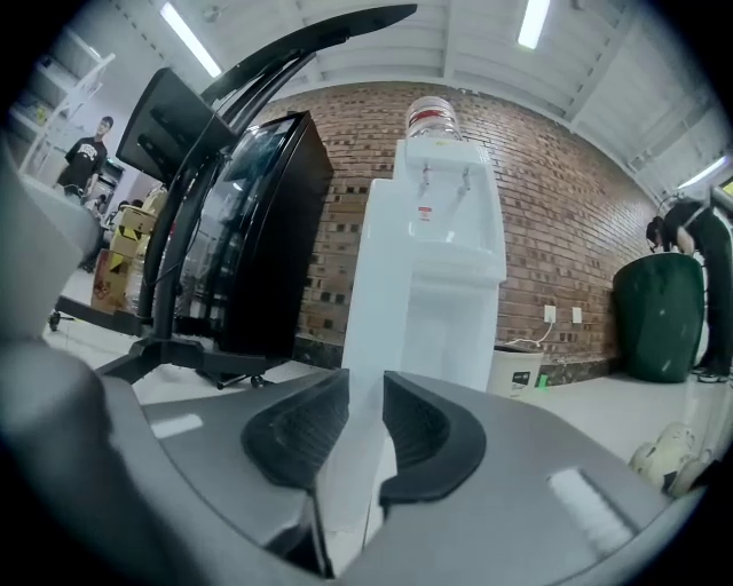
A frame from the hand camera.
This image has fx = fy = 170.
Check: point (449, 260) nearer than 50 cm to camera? yes
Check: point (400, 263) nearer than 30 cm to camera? yes
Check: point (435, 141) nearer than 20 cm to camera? no
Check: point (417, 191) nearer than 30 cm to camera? no
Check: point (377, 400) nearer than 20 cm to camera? yes
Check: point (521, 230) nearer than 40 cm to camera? no
